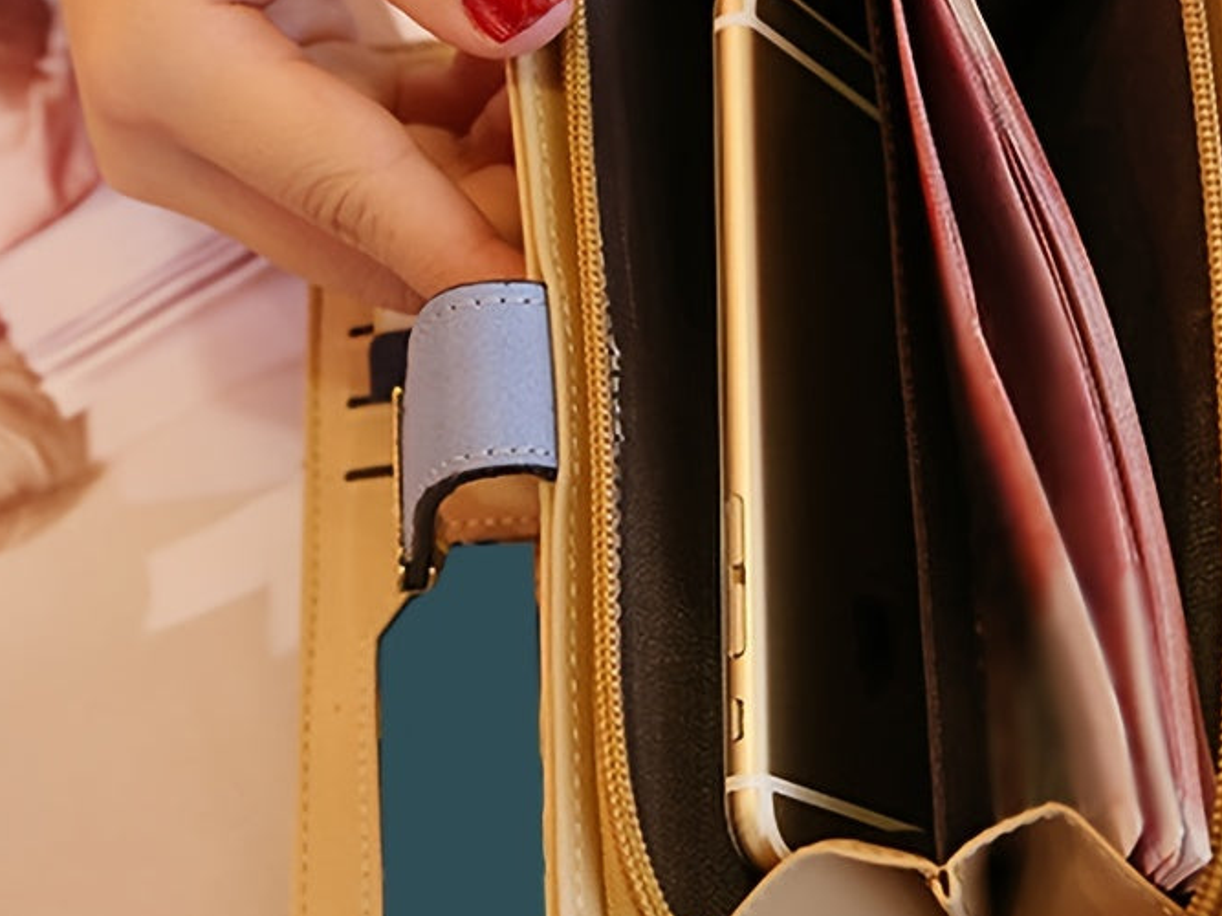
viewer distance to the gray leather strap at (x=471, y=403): 345 mm.
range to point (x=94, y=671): 425 mm.
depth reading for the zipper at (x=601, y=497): 347 mm.
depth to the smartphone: 370 mm.
